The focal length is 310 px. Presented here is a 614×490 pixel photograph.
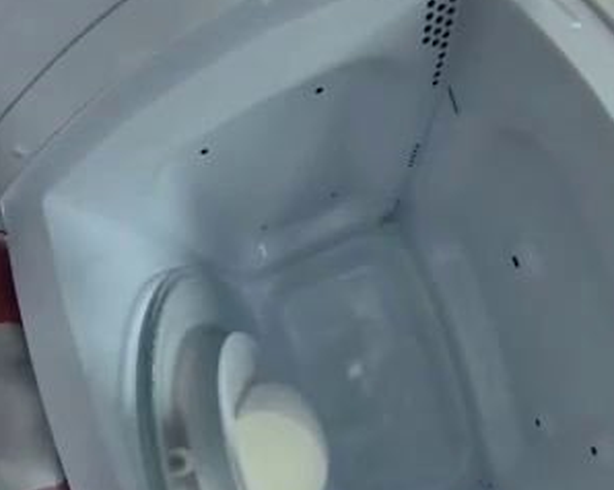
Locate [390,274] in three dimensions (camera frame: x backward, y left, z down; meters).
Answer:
(-0.328, -0.083, 0.027)

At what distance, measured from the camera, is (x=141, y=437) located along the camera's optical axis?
8.1cm

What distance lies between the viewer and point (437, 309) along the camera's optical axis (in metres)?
0.306

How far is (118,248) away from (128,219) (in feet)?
0.058

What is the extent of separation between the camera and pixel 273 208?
0.254 metres

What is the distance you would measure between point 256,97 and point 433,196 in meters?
0.167

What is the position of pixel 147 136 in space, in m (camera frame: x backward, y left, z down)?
(-0.107, 0.054, -0.043)

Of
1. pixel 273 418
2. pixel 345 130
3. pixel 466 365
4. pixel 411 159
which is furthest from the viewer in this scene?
pixel 466 365

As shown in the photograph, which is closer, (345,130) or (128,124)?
(128,124)

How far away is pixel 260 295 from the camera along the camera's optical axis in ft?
1.084

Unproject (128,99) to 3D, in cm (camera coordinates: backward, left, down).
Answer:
(-9.3, 5.3, -5.2)

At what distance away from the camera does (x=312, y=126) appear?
0.177m

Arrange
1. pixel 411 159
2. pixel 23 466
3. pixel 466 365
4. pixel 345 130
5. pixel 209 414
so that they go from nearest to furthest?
pixel 23 466
pixel 209 414
pixel 345 130
pixel 411 159
pixel 466 365

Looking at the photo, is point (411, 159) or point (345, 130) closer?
point (345, 130)

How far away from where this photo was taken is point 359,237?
0.334 metres

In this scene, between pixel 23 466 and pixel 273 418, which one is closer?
pixel 23 466

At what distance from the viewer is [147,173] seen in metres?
0.126

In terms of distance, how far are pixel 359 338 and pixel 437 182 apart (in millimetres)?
164

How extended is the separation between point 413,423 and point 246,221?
0.250 metres

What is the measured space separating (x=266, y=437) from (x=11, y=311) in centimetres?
14.2

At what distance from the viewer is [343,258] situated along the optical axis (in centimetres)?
33.6

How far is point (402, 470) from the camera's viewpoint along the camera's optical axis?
0.274 metres

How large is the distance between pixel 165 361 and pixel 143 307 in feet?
0.089
